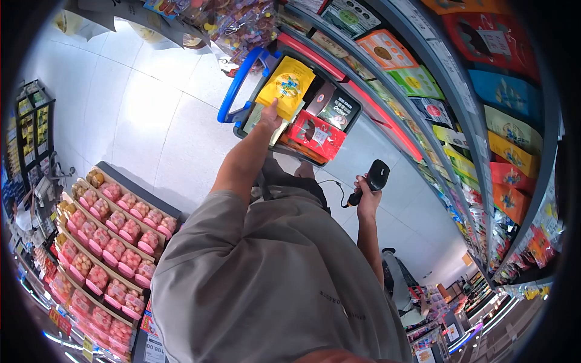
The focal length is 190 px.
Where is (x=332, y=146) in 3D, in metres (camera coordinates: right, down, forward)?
(0.205, -0.154, 0.787)

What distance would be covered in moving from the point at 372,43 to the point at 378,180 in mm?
390

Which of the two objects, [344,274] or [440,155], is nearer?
[344,274]

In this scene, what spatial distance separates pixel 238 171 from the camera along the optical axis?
1.252 feet

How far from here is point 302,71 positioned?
23.20 inches

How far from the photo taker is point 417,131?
79.5 centimetres

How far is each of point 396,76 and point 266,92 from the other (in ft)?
1.491

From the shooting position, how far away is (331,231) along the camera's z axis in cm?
34.8

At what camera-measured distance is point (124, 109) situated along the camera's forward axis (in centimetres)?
99.2

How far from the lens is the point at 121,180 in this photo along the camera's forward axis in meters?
1.273

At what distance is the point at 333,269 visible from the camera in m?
0.276

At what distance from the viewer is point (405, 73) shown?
0.393 metres

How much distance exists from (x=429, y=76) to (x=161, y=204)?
6.532 ft

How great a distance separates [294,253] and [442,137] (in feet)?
2.437

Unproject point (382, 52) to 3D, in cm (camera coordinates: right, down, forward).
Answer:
(26.2, -34.9, 36.0)

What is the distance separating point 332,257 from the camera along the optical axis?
0.296 m

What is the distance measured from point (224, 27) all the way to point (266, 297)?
45.7 centimetres

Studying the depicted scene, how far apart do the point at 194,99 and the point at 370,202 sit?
127.5 cm

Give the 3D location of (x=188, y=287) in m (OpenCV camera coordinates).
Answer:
(-0.096, 0.105, 0.143)
